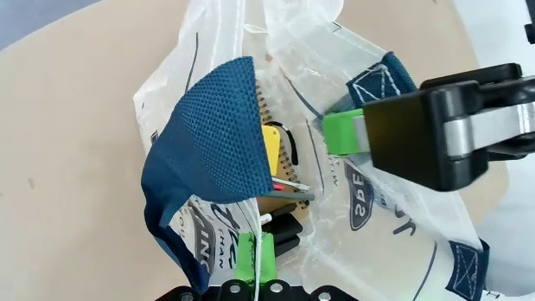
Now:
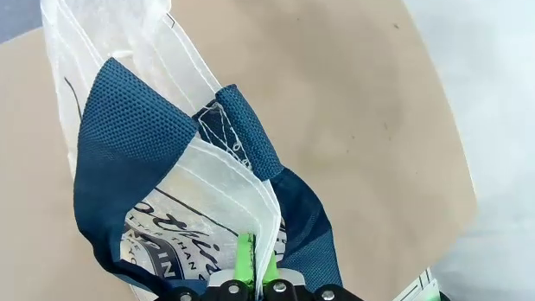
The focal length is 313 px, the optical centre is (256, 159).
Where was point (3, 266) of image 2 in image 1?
[52, 244]
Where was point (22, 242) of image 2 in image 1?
[72, 219]
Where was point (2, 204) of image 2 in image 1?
[50, 183]
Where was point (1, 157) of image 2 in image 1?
[47, 137]
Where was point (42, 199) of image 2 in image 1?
[93, 175]
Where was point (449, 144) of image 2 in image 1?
hidden
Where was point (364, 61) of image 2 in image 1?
[404, 35]
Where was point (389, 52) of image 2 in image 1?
[427, 25]
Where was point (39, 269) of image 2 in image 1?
[90, 244]
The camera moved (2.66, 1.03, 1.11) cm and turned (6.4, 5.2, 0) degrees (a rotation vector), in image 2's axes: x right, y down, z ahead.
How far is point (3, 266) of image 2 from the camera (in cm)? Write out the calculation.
In image 1: (52, 244)
Lens distortion: too large to triangulate
Estimated depth ~ 27.8 cm
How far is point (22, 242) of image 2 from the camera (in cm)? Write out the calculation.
In image 1: (72, 219)
Lens distortion: too large to triangulate
Estimated depth ~ 29.5 cm
